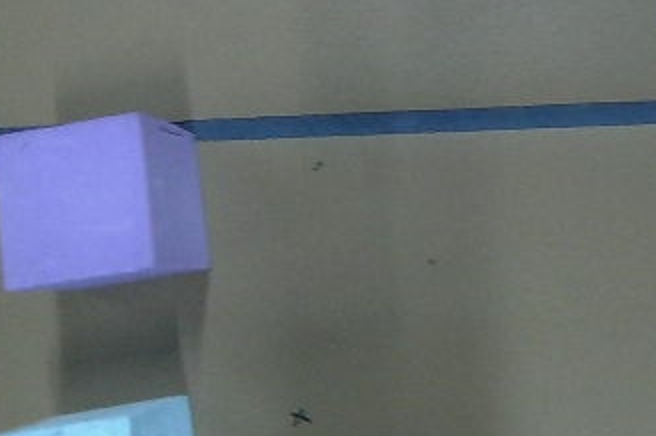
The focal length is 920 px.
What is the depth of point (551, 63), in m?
0.399
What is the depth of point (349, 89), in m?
0.406
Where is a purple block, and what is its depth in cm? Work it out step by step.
Location: (97, 195)
Edges: (87, 121), (108, 283)
Apparent size = √((108 − 87)² + (283 − 121)²) = 163 px
Real size ≈ 6.3 cm
Distance = focal length × real size ÷ apparent size = 920 × 6.3 ÷ 163 = 35.6 cm
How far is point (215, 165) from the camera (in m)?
0.408
